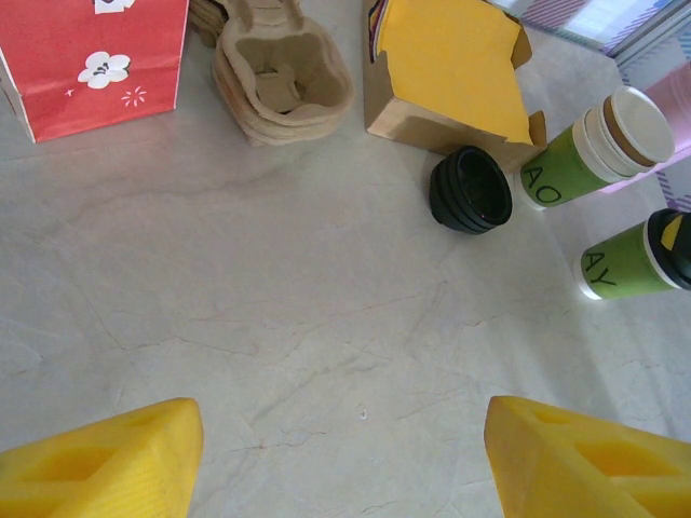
- Move the end effector until it points at the bag at [90, 64] — how far in each direction, sideways and vertical? Answer in a sentence.
- The offset is 0.164 m to the left and 0.067 m up.
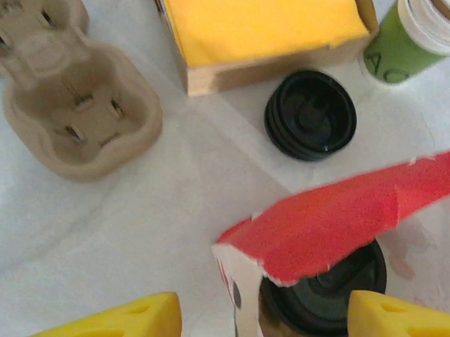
- Move the end effector until it points at the brown cup carrier at [82, 108] — how far in each direction, sideways and vertical? Answer in a sentence.
- The offset is 0.165 m to the left and 0.001 m up.
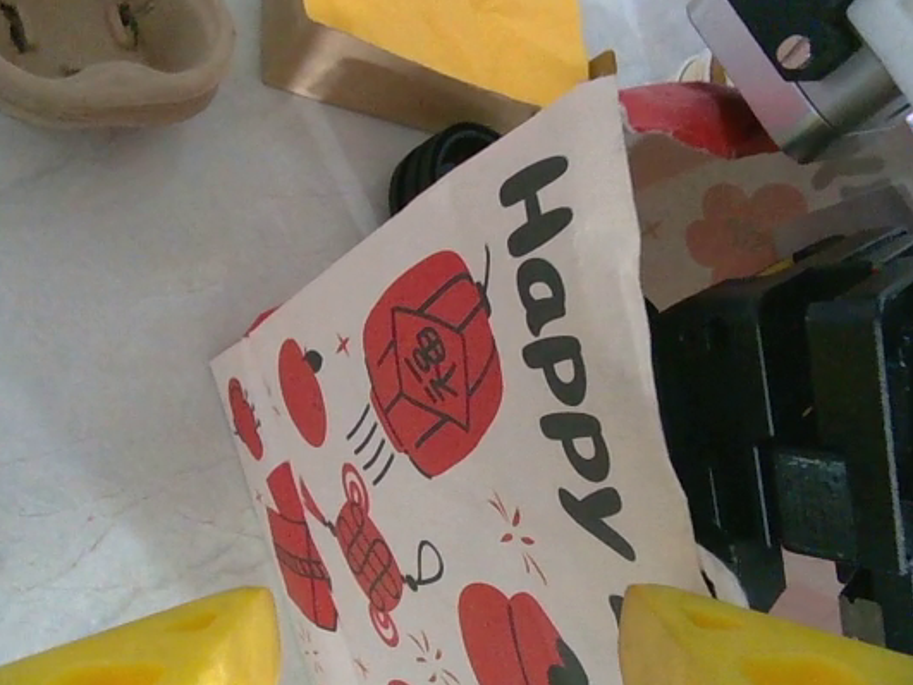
- Move the end effector until it points at the brown cup carrier — how far in each direction, sideways and vertical? Answer in a sentence.
- The offset is 0.156 m to the left and 0.073 m up.
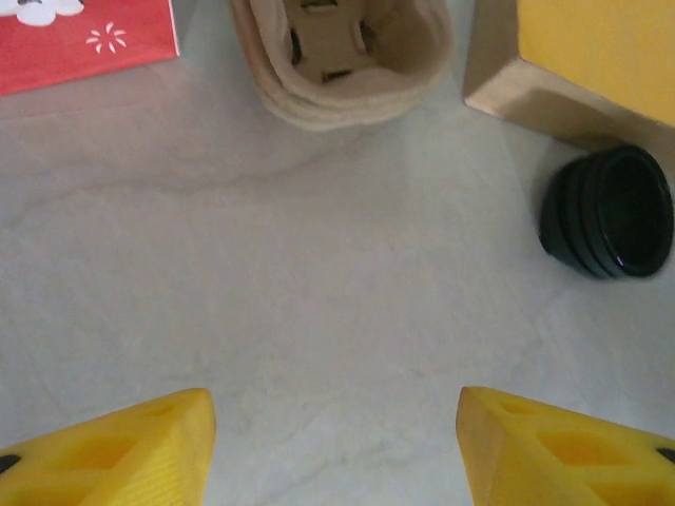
- Move the end effector until it points at the bag at [55, 41] — how far in each direction, sideways and vertical? Answer in a sentence.
- The offset is 0.134 m to the left and 0.078 m up.
